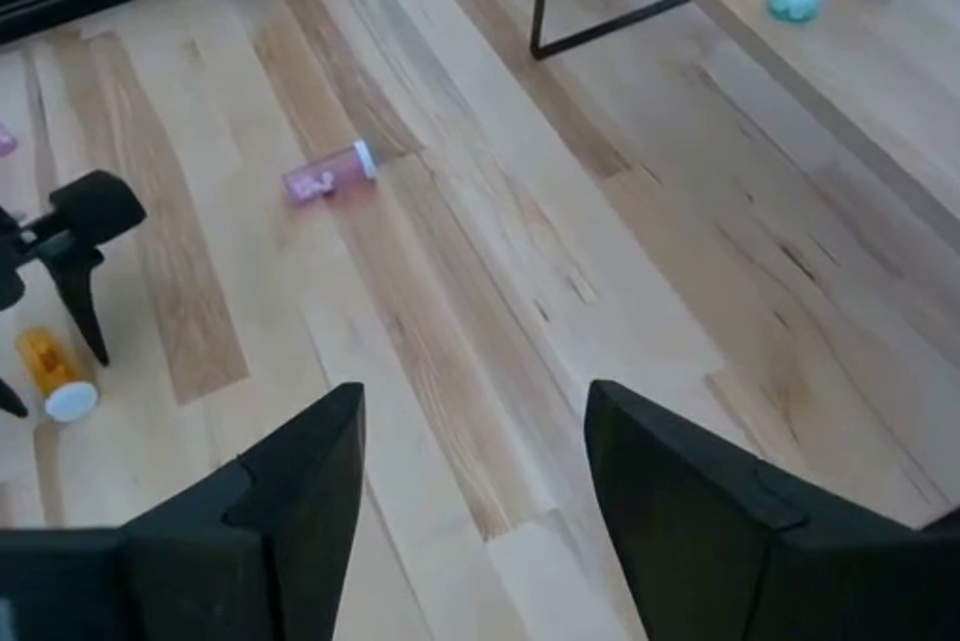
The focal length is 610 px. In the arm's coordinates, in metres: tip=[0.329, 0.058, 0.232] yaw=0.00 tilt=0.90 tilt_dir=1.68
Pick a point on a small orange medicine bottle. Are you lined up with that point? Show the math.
Small orange medicine bottle: at (68, 392)
Spot straight below the gripper: (503, 574)
Offset right in the picture ≈ -0.253 m
Offset up in the picture ≈ 0.100 m
Picture right, in the arm's axes = (cos(yaw), sin(yaw)) = (cos(0.00), sin(0.00)) = (1.000, 0.000)
Picture up, in the arm's axes = (-sin(yaw), cos(yaw)) = (0.000, 1.000)
Move = offset right * picture right + offset up * picture up = -0.253 * (1.000, 0.000) + 0.100 * (0.000, 1.000) = (-0.253, 0.100) m
Target = tip + move = (0.329, 0.058) + (-0.253, 0.100) = (0.076, 0.158) m
Length of the move = sqrt((-0.253)^2 + 0.100^2) = 0.272 m
Lined up (within 0.02 m)? 0.272 >= 0.02, so no
